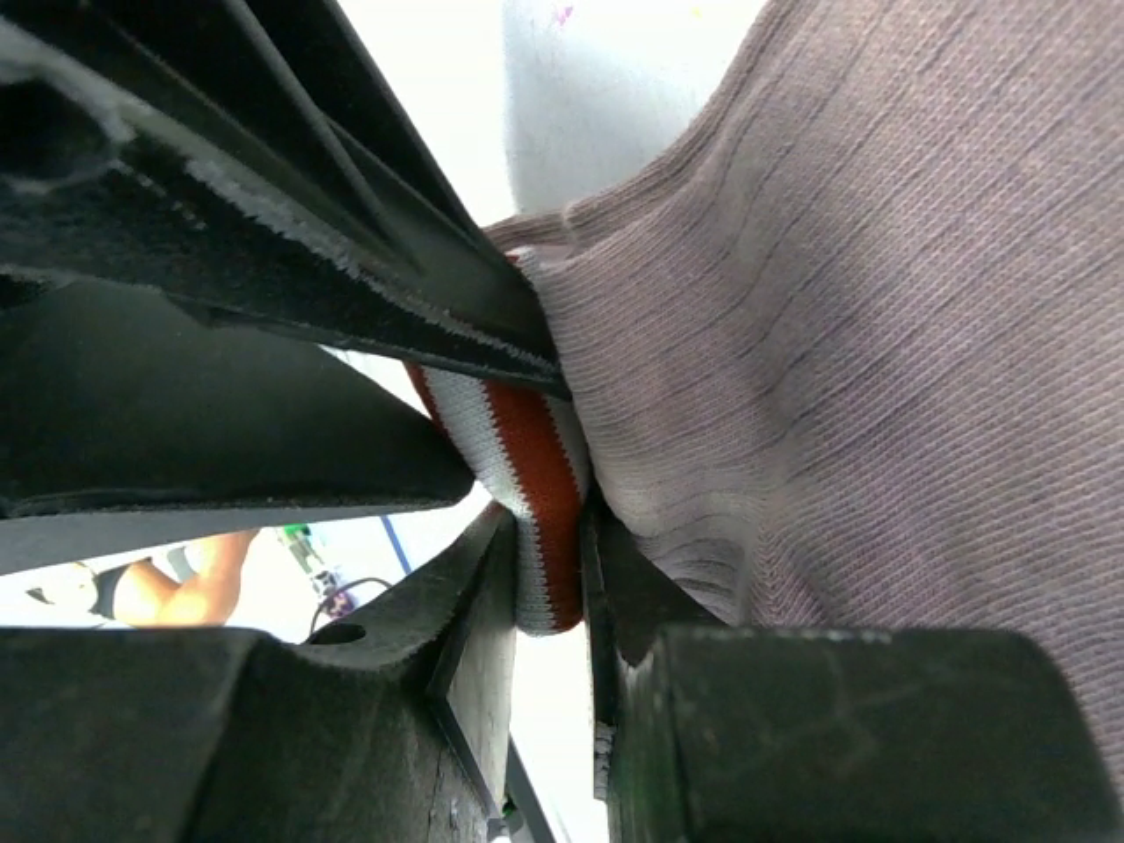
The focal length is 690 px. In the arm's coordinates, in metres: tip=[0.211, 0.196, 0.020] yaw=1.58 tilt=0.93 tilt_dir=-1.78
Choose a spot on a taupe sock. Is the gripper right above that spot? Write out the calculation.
Taupe sock: pixel (836, 325)
Where the gripper would land: (591, 481)
Error right in the image ≈ 0.048 m
Error up in the image ≈ 0.065 m
Image right, in the arm's axes = (cos(yaw), sin(yaw)) = (cos(1.58), sin(1.58)) = (-0.009, 1.000)
Image up, in the arm's axes = (-sin(yaw), cos(yaw)) = (-1.000, -0.009)
Move = error right × image right + error up × image up = 0.048 × (-0.009, 1.000) + 0.065 × (-1.000, -0.009) = (-0.065, 0.047) m
Target = tip + move = (0.211, 0.196) + (-0.065, 0.047) = (0.146, 0.243) m
Length of the move = √((-0.065)² + 0.047²) = 0.080 m
Lined up (within 0.02 m)? 0.080 ≥ 0.02, so no
